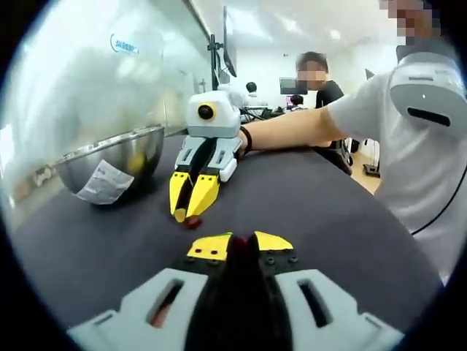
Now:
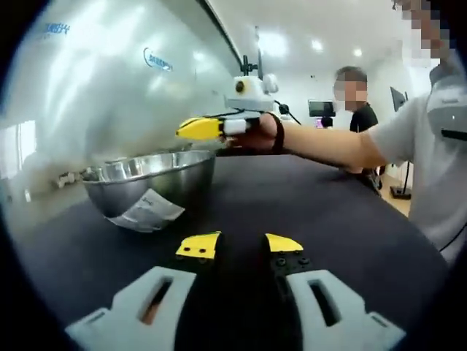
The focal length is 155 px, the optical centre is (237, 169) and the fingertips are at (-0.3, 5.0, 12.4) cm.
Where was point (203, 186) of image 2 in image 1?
[152, 155]
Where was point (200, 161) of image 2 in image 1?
[149, 131]
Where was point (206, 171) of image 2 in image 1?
[155, 140]
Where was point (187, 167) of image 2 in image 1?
[137, 137]
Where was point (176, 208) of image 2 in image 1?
[126, 176]
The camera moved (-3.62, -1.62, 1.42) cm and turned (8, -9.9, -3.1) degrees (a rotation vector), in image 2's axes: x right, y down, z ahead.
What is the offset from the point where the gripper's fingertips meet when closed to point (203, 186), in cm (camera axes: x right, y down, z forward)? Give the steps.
In image 1: (152, 155)
Lens distortion: too large to triangulate
Depth by eye ≈ 17.7 cm
Right of the camera = (x - centre x) * depth / focal length = (203 - 237) * 17.7 / 155 = -3.9 cm
Down from the camera = (y - centre y) * depth / focal length = (186 - 169) * 17.7 / 155 = 1.9 cm
From the fingertips = (right, down, depth) - fingertips = (-3.9, 1.9, 17.7) - (-0.3, 5.0, 12.4) = (-3.6, -3.1, 5.3) cm
Would closing now pinch that exact spot? no
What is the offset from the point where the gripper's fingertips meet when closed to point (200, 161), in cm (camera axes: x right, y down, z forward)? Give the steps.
In image 1: (149, 131)
Lens distortion: too large to triangulate
Depth by eye ≈ 15.5 cm
Right of the camera = (x - centre x) * depth / focal length = (200 - 237) * 15.5 / 155 = -3.7 cm
Down from the camera = (y - centre y) * depth / focal length = (161 - 169) * 15.5 / 155 = -0.8 cm
From the fingertips = (right, down, depth) - fingertips = (-3.7, -0.8, 15.5) - (-0.3, 5.0, 12.4) = (-3.4, -5.8, 3.1) cm
Would closing now pinch that exact spot? no
